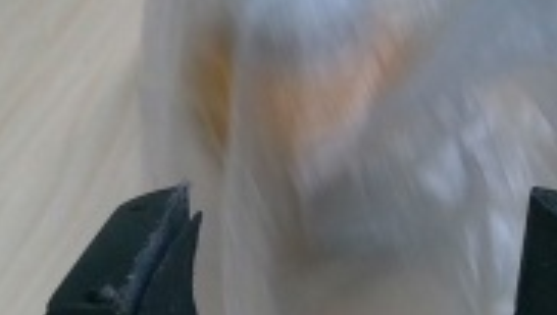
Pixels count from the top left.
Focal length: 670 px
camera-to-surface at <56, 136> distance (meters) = 0.324
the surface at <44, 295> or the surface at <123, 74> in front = surface at <44, 295>
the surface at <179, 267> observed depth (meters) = 0.091
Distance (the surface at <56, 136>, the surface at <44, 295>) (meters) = 0.084
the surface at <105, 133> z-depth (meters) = 0.324
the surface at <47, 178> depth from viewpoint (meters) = 0.310
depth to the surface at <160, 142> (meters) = 0.316
